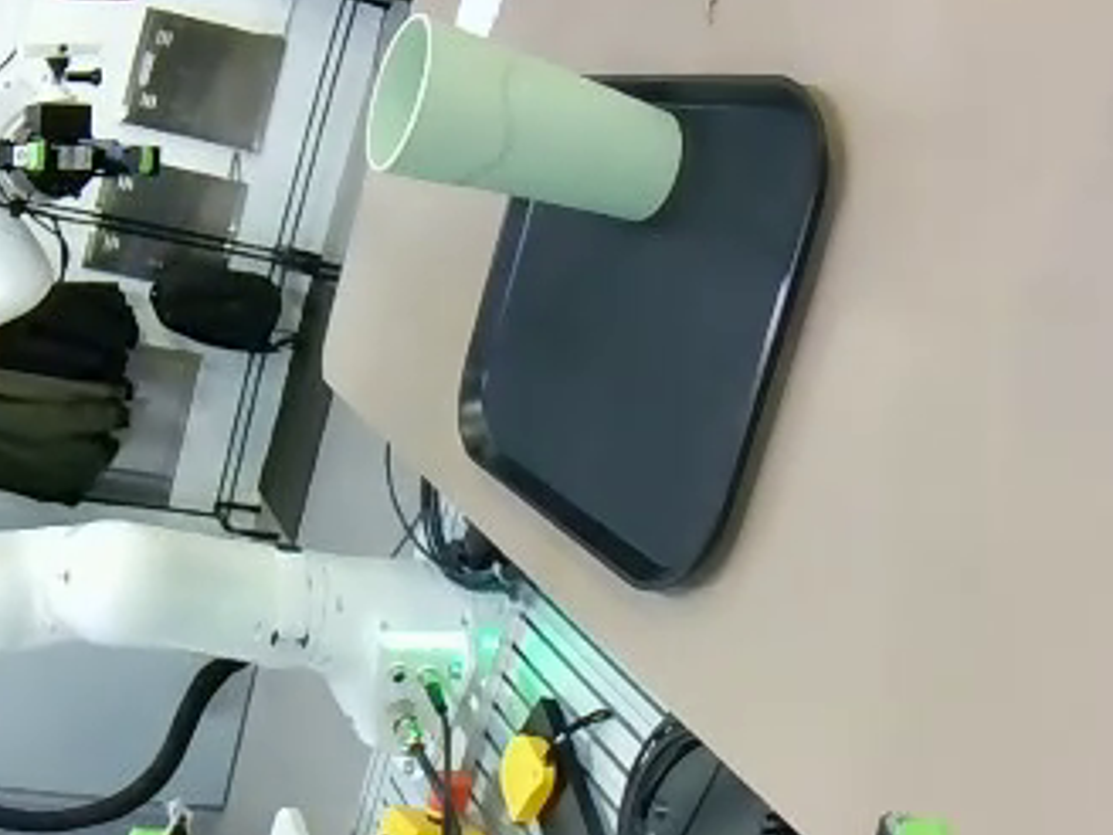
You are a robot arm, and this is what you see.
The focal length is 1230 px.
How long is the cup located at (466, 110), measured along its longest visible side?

Around 17.3 centimetres

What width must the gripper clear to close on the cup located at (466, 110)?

Around 7.2 centimetres

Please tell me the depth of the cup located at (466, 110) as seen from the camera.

Around 59.0 centimetres

